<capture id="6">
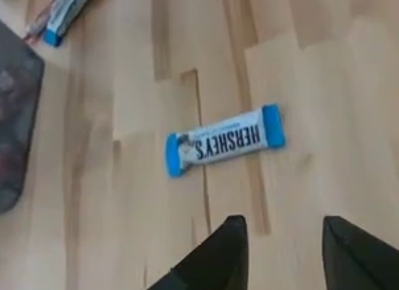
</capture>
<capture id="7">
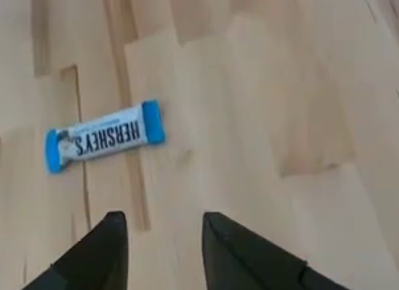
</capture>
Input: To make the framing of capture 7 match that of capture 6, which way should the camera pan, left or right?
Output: left
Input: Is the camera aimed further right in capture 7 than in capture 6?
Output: yes
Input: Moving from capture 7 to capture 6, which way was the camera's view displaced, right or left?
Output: left
